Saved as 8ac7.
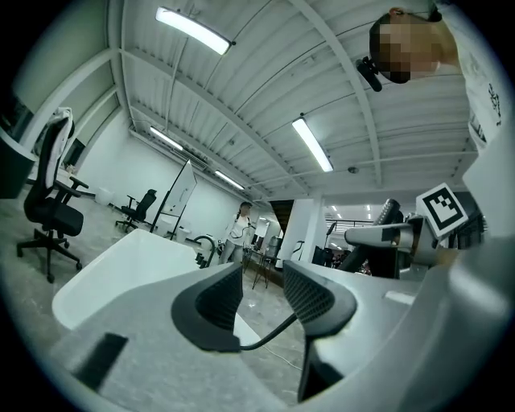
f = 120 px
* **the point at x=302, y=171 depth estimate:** 2.99 metres
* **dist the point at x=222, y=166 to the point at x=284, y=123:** 2.40 metres
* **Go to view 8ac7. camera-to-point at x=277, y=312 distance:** 1.54 metres
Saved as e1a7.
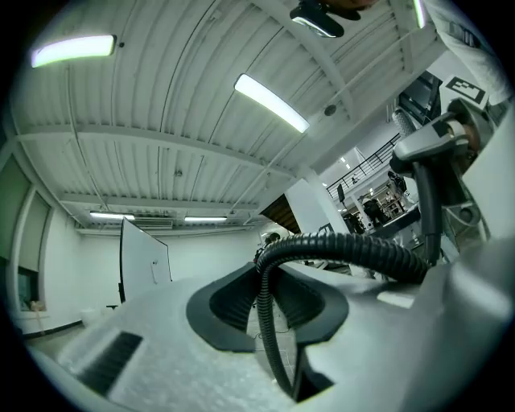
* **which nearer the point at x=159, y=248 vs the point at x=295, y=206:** The point at x=159, y=248
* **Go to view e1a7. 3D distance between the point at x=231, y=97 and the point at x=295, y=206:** 2.81 metres
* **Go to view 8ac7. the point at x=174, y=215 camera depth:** 2.09 metres
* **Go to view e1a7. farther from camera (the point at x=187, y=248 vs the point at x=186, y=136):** The point at x=187, y=248
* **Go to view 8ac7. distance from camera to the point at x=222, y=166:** 3.64 metres
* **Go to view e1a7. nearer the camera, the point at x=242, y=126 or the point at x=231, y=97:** The point at x=231, y=97
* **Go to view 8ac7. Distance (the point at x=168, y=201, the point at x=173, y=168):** 3.33 metres
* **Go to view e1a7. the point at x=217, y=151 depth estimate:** 1.72 metres
